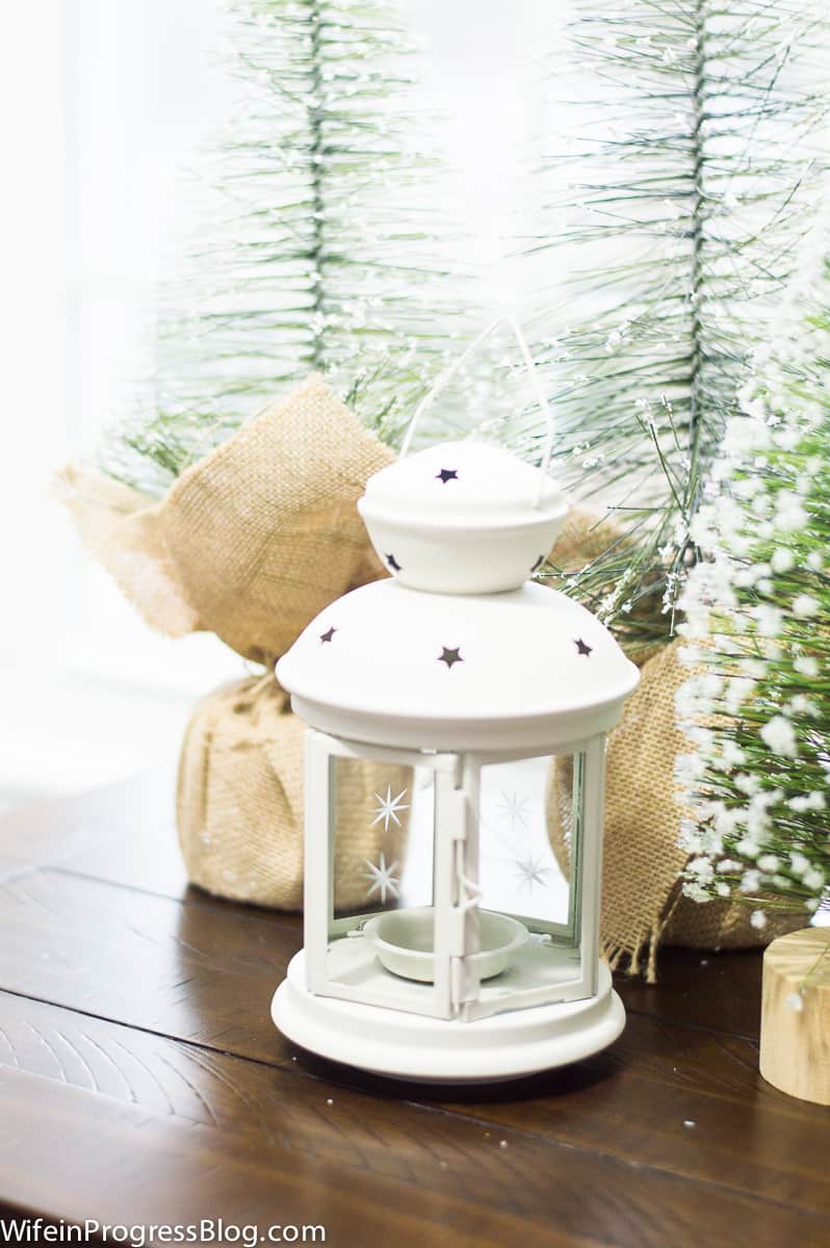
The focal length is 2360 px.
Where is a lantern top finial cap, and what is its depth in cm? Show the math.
Position in the image: (462, 517)
Opposite edges: (360, 512), (562, 519)
Size in pixels = sqrt((562 - 360)^2 + (519 - 512)^2) = 202 px
Real size ≈ 6.7 cm
Depth = focal length * real size / size in pixels = 2360 * 6.7 / 202 = 78.3 cm
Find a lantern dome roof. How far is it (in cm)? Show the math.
Position in the image: (458, 669)
Opposite edges: (279, 664), (638, 674)
Size in pixels = sqrt((638 - 279)^2 + (674 - 664)^2) = 359 px
Real size ≈ 11.7 cm
Depth = focal length * real size / size in pixels = 2360 * 11.7 / 359 = 76.9 cm
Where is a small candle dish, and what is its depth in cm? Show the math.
Position in the image: (418, 947)
Opposite edges: (367, 940), (523, 943)
Size in pixels = sqrt((523 - 367)^2 + (943 - 940)^2) = 156 px
Real size ≈ 5.5 cm
Depth = focal length * real size / size in pixels = 2360 * 5.5 / 156 = 83.2 cm
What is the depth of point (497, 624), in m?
0.768
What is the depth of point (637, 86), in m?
0.892
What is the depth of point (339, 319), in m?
0.948
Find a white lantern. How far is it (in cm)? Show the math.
Position in the image: (451, 726)
Opposite edges: (442, 1075), (462, 442)
Size in pixels = sqrt((462 - 442)^2 + (1075 - 442)^2) = 633 px
Real size ≈ 21.0 cm
Depth = focal length * real size / size in pixels = 2360 * 21.0 / 633 = 78.3 cm
